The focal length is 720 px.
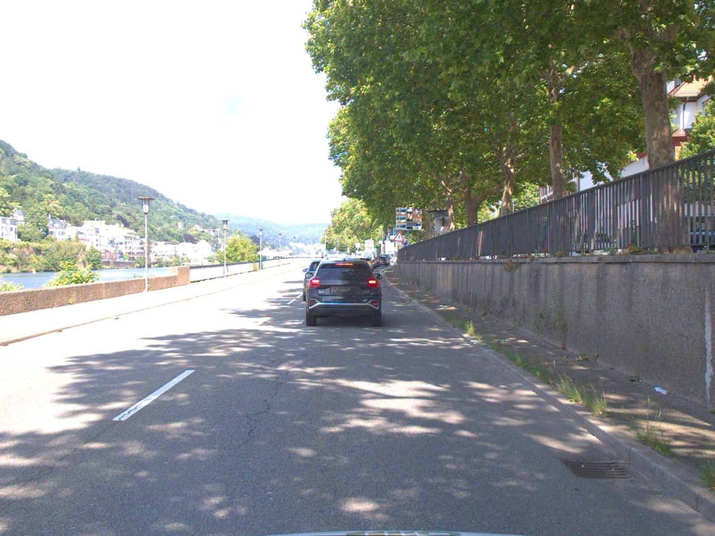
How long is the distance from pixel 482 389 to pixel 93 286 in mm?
21549

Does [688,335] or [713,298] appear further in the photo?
[688,335]

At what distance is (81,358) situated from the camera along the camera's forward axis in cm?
1157

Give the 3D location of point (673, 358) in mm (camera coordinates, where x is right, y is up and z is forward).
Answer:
(3468, -943, 7900)

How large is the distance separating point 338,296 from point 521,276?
160 inches

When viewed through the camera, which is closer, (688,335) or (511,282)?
(688,335)

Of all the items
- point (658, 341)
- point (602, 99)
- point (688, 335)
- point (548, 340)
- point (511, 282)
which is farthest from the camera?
point (602, 99)

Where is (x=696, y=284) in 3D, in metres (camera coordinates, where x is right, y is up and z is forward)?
(3.49, -0.17, 7.38)

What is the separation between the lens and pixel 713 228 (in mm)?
7401

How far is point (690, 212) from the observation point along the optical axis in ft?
25.9

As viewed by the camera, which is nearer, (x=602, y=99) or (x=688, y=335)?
(x=688, y=335)

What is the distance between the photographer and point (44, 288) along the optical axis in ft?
75.5

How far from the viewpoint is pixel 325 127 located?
56751mm

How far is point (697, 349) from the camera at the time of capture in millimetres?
7312

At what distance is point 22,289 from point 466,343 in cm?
1624

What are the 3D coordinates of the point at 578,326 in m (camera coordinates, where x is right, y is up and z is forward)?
(3.44, -0.86, 11.23)

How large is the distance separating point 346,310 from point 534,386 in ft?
25.6

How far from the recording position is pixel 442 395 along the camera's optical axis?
8377mm

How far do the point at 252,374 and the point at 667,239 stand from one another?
215 inches

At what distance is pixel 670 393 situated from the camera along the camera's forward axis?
25.2 feet

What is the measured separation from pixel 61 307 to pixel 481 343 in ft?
53.7

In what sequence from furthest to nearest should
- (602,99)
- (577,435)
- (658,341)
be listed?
(602,99), (658,341), (577,435)

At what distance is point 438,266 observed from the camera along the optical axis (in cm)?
2965
